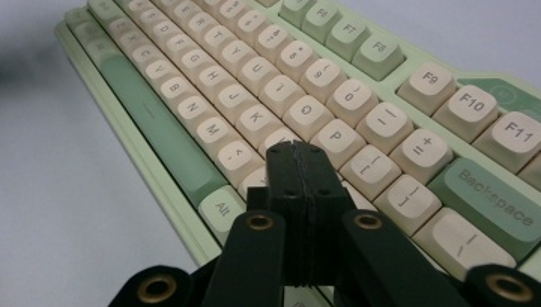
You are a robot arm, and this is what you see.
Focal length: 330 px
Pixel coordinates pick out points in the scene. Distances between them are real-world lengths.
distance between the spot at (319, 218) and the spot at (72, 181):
168 millimetres
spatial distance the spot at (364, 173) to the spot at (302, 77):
58 millimetres
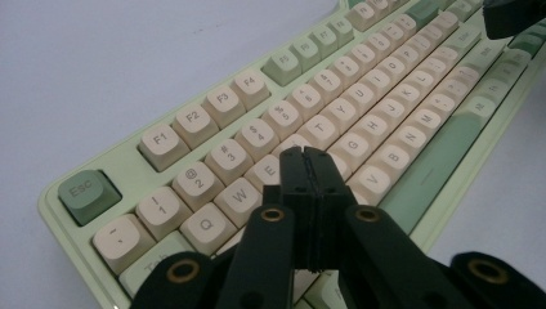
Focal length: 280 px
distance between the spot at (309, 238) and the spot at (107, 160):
108 millimetres
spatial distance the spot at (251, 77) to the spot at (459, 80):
135 millimetres
